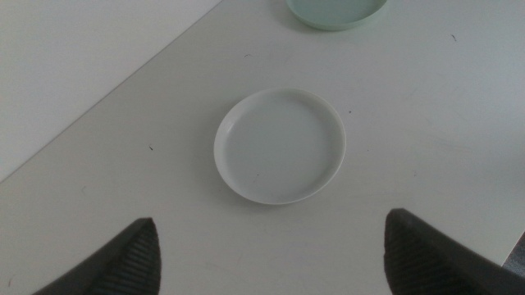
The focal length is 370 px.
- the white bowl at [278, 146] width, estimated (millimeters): 190
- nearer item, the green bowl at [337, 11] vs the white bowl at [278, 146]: white bowl
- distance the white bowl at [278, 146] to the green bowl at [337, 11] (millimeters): 300
